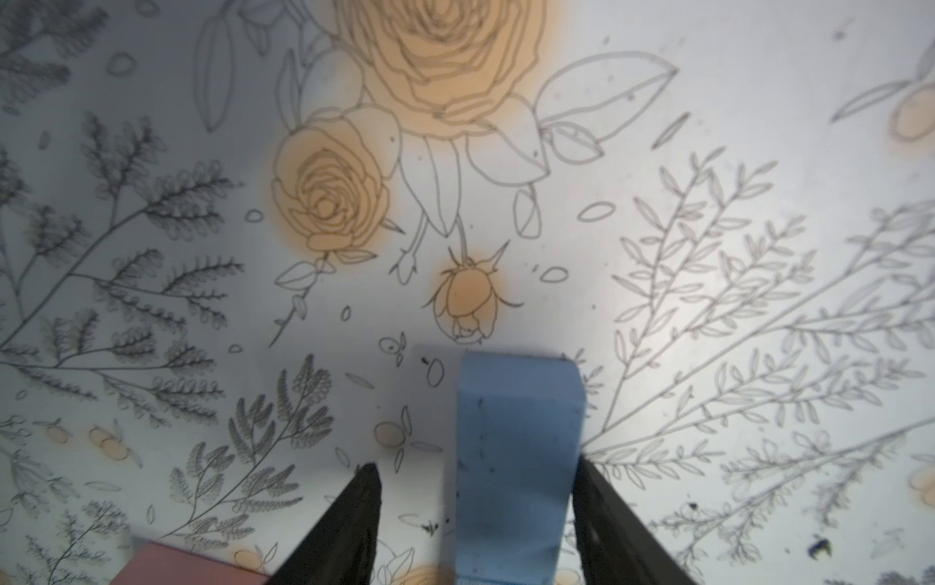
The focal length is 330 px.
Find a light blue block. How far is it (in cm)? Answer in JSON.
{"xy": [521, 397], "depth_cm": 7.1}
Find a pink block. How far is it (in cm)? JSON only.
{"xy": [160, 565], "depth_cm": 12.3}
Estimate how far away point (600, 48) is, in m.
0.06
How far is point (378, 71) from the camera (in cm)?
6.5
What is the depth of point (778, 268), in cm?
7.1
